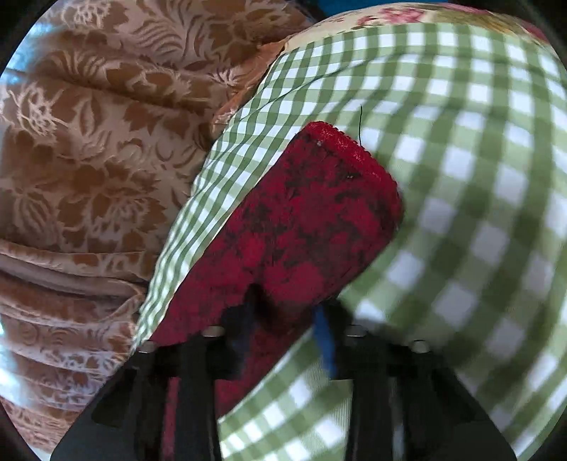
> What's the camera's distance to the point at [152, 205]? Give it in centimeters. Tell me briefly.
32.0 centimeters from the camera.
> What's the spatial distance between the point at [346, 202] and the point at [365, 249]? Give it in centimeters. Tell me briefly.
Roughly 2.5 centimeters.
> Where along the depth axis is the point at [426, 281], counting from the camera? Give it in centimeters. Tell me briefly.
Roughly 8.5 centimeters.
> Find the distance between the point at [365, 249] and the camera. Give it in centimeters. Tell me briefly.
Depth: 10.1 centimeters.
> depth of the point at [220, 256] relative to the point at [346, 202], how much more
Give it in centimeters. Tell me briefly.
Something like 5.9 centimeters.
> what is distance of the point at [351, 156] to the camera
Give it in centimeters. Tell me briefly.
About 10.8 centimeters.
